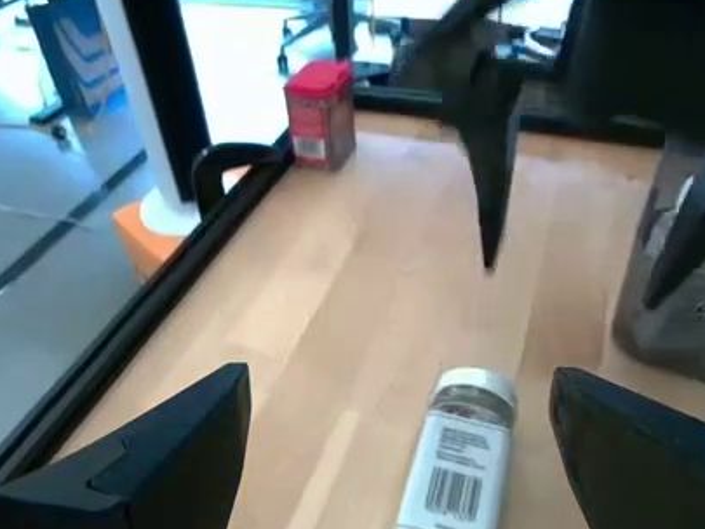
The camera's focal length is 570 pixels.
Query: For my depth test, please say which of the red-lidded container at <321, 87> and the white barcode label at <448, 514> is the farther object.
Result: red-lidded container
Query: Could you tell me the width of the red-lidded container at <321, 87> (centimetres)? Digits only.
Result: 5.9
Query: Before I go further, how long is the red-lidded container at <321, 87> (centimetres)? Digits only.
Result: 9.3
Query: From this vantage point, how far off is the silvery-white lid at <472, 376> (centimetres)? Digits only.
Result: 29.8
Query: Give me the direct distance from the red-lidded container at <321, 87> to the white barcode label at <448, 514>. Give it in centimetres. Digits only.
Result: 36.0
